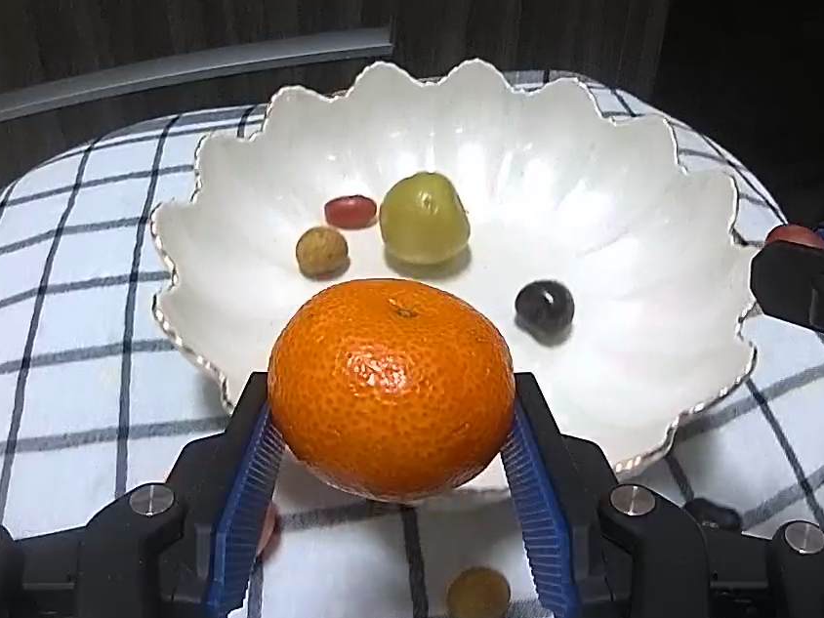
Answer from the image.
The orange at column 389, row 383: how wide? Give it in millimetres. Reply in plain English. Measured across, the orange at column 389, row 383 comes to 43 millimetres.
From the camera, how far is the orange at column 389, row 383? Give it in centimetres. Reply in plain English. The camera sees the orange at column 389, row 383 at a depth of 9.2 centimetres.
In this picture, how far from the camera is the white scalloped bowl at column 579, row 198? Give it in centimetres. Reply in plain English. The white scalloped bowl at column 579, row 198 appears at a camera distance of 34.6 centimetres.
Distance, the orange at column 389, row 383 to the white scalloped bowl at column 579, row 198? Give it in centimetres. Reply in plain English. Straight-line distance, the orange at column 389, row 383 to the white scalloped bowl at column 579, row 198: 28.1 centimetres.
